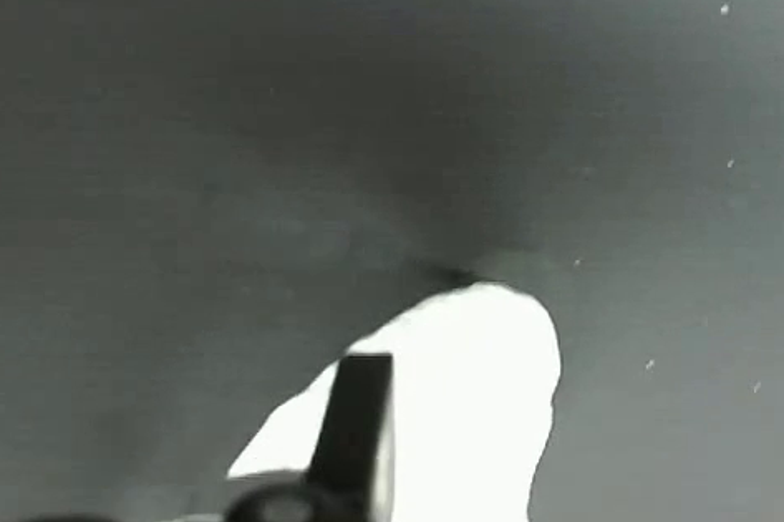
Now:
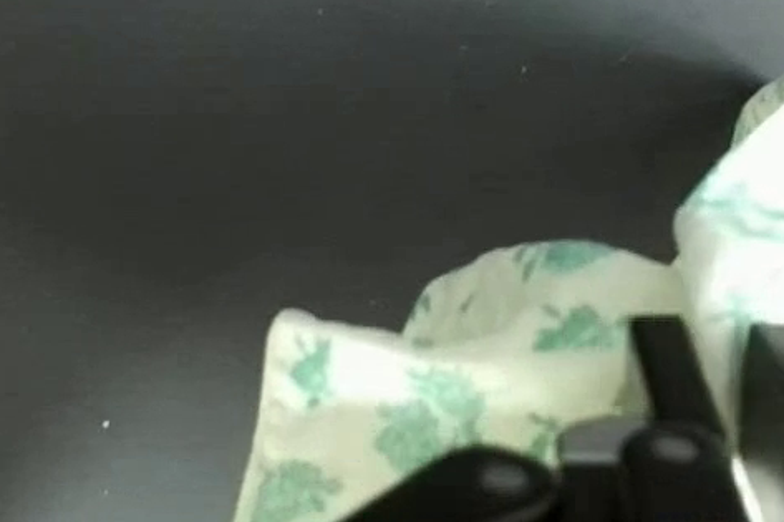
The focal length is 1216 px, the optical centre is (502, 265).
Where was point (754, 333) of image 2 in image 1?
moved
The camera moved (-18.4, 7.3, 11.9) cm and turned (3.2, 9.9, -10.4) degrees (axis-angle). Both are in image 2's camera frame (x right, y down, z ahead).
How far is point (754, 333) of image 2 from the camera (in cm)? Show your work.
In image 1: it moved, so can't triangulate
Depth ≈ 16.6 cm
